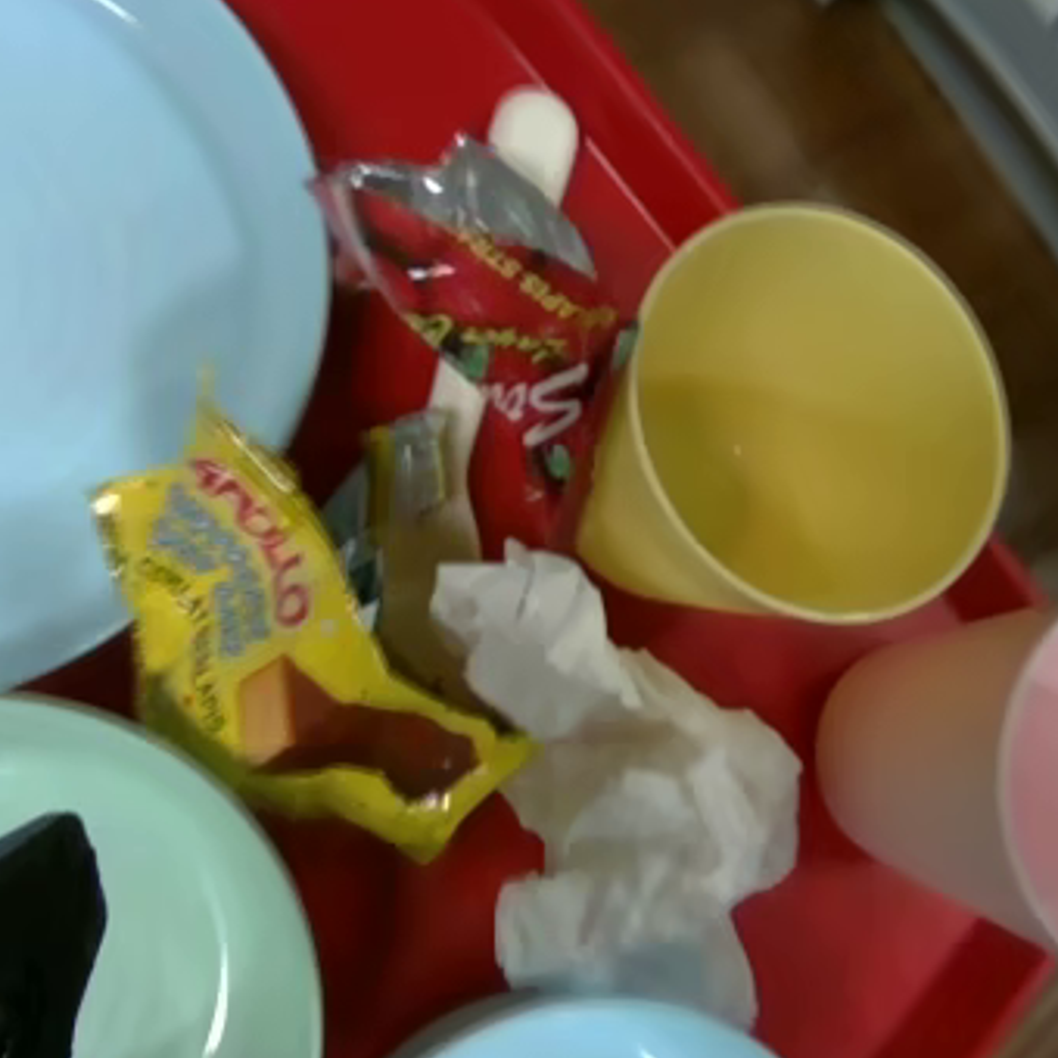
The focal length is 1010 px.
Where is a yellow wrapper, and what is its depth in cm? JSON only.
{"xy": [272, 692], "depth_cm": 17.8}
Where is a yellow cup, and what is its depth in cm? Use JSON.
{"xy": [804, 440], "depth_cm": 23.6}
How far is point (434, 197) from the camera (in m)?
0.18
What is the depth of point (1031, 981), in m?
0.25
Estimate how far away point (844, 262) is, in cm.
19.7
